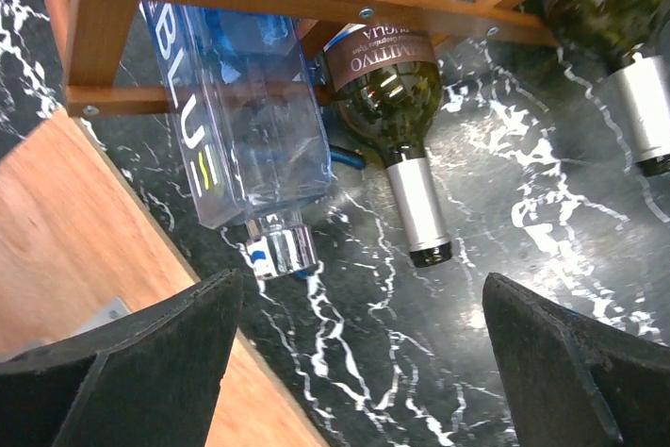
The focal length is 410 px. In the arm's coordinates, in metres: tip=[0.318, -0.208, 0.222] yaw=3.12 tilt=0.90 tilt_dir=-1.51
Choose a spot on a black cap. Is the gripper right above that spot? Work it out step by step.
Black cap: at (429, 256)
Where the gripper would land: (389, 254)
Offset right in the image ≈ 0.030 m
Offset up in the image ≈ 0.003 m
Image right, in the arm's axes = (cos(yaw), sin(yaw)) = (cos(3.12), sin(3.12)) = (-1.000, 0.022)
Image up, in the arm's axes = (-sin(yaw), cos(yaw)) = (-0.022, -1.000)
Move = offset right × image right + offset up × image up = 0.030 × (-1.000, 0.022) + 0.003 × (-0.022, -1.000) = (-0.030, -0.002) m
Goal = tip + move = (0.318, -0.208) + (-0.030, -0.002) = (0.288, -0.210) m
Distance to move = √((-0.030)² + (-0.002)²) = 0.030 m
Lined up (within 0.02 m)? 0.030 ≥ 0.02, so no
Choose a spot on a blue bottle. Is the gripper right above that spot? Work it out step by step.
Blue bottle: at (229, 52)
Where the gripper would land: (389, 254)
Offset right in the image ≈ -0.066 m
Offset up in the image ≈ 0.103 m
Image right, in the arm's axes = (cos(yaw), sin(yaw)) = (cos(3.12), sin(3.12)) = (-1.000, 0.022)
Image up, in the arm's axes = (-sin(yaw), cos(yaw)) = (-0.022, -1.000)
Move = offset right × image right + offset up × image up = -0.066 × (-1.000, 0.022) + 0.103 × (-0.022, -1.000) = (0.064, -0.104) m
Goal = tip + move = (0.318, -0.208) + (0.064, -0.104) = (0.382, -0.312) m
Distance to move = √(0.064² + (-0.104)²) = 0.122 m
Lined up (within 0.02 m)? 0.122 ≥ 0.02, so no
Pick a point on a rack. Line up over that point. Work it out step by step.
Rack: at (90, 23)
Where the gripper would land: (389, 254)
Offset right in the image ≈ -0.111 m
Offset up in the image ≈ 0.103 m
Image right, in the arm's axes = (cos(yaw), sin(yaw)) = (cos(3.12), sin(3.12)) = (-1.000, 0.022)
Image up, in the arm's axes = (-sin(yaw), cos(yaw)) = (-0.022, -1.000)
Move = offset right × image right + offset up × image up = -0.111 × (-1.000, 0.022) + 0.103 × (-0.022, -1.000) = (0.109, -0.105) m
Goal = tip + move = (0.318, -0.208) + (0.109, -0.105) = (0.427, -0.313) m
Distance to move = √(0.109² + (-0.105)²) = 0.151 m
Lined up to begin with (within 0.02 m)? 0.151 ≥ 0.02, so no
